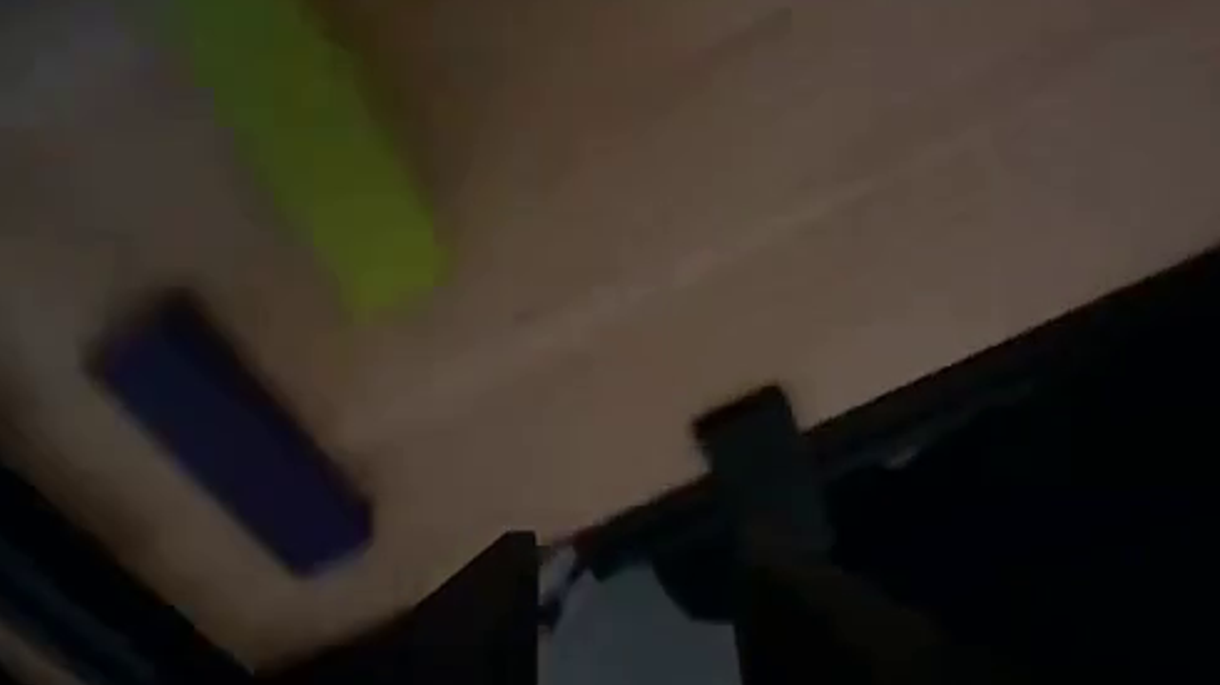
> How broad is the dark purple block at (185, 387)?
1.2 in
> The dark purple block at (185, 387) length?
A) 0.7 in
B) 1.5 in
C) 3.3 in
C
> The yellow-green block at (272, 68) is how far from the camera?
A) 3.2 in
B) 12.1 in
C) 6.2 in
C
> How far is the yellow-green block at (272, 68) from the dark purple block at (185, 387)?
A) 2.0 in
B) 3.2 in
B
